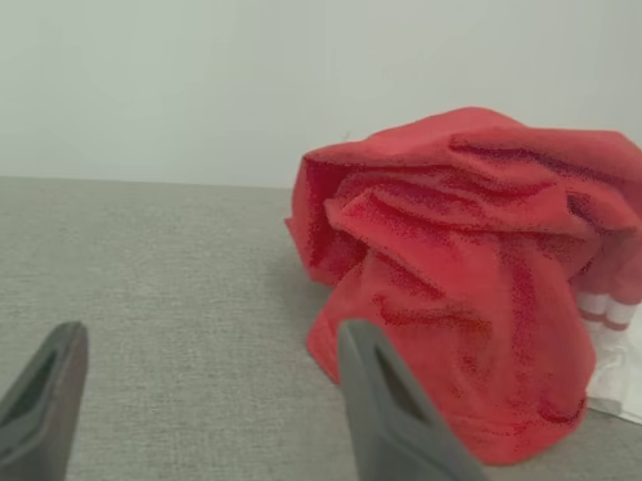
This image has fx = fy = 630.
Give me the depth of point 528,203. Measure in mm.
246 millimeters
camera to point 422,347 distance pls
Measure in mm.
248 millimeters
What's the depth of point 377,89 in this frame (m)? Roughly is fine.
0.67 meters
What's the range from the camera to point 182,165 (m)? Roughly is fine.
0.64 meters
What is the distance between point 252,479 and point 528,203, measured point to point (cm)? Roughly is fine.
14 centimeters
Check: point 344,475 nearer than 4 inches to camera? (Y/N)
N
